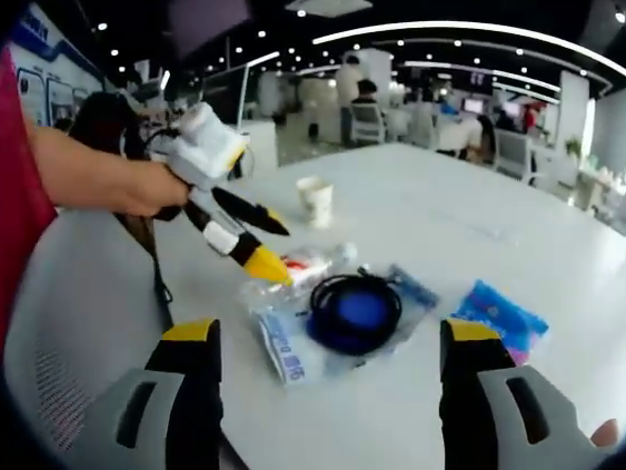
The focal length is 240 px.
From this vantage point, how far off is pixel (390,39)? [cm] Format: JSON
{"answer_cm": 333.0}
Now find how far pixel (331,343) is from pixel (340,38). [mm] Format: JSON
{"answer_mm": 5360}
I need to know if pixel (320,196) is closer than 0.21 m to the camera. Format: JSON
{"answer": false}
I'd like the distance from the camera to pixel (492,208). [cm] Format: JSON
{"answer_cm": 51.5}
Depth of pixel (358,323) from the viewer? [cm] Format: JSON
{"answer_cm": 26.0}
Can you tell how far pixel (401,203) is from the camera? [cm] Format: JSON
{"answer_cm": 54.6}
